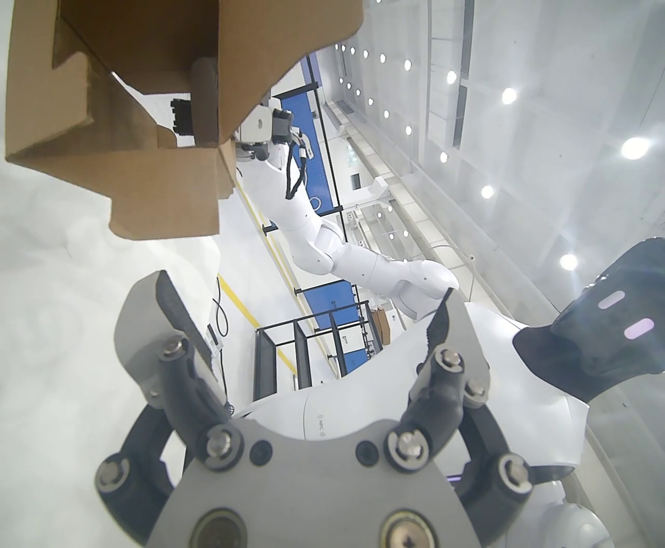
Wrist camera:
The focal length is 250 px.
Input: Which is nearer to us in this shot, the surface at <227, 8> or the surface at <383, 15>?
Output: surface at <227, 8>
Input: How far is the surface at <184, 213> from me, looking through this camera in m? Roughly is fine. Leave out the unit.
Output: 0.1
Input: If I drew a straight line from the surface at <184, 213> to the surface at <419, 66>, how long would it be in m? Roughly is fine. Leave out the unit.
Output: 6.4
Input: Camera-to-surface at <419, 66> range in m? Roughly is fine. Leave out the unit.
Output: 4.6
Input: How far is the surface at <372, 8> from me, looking through this camera in m? Roughly is fine. Leave out the unit.
Output: 5.0
Input: If you measured straight from the surface at <227, 8> to the surface at <339, 349> with a ruler, what would you get in m? Roughly is fine. Leave out the unit.
Output: 2.2
